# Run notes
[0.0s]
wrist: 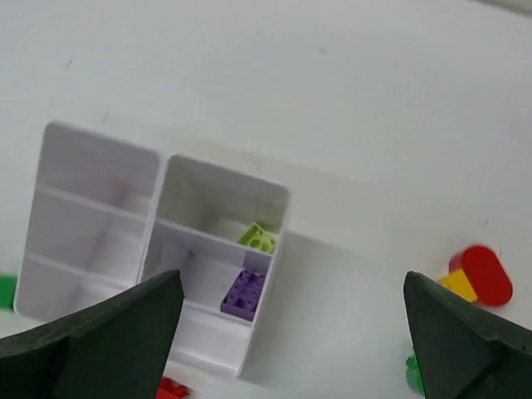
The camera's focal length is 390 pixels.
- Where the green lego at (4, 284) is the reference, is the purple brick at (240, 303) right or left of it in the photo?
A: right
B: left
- A
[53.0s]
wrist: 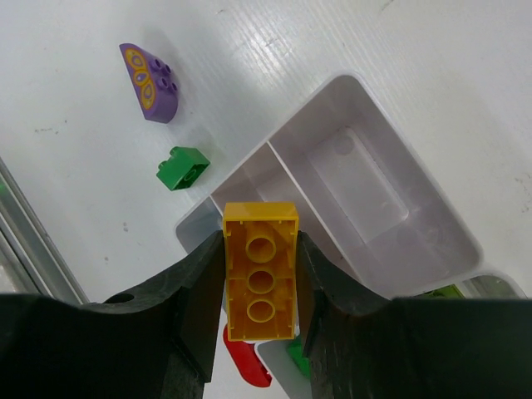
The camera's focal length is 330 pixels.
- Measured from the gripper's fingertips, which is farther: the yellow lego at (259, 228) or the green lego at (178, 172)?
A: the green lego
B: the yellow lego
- A
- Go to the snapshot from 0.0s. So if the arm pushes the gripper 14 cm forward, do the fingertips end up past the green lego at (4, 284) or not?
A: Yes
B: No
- A
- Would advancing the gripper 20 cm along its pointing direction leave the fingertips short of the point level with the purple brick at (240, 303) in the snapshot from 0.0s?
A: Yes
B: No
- B
